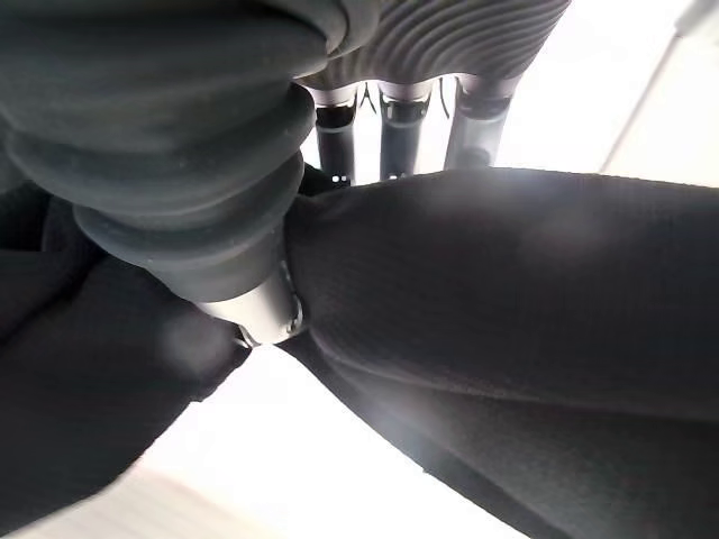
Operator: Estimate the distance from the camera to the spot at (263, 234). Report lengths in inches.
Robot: About 2.7 inches.
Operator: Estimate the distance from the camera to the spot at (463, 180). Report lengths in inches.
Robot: About 3.5 inches.
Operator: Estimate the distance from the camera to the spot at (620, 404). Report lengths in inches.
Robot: About 2.8 inches.
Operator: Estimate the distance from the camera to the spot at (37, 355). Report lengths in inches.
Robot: About 3.3 inches.
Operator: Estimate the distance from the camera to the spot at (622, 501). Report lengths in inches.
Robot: About 3.0 inches.
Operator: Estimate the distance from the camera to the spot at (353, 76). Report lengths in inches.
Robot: About 3.9 inches.
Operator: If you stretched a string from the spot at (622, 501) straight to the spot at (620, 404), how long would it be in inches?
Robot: About 0.9 inches.
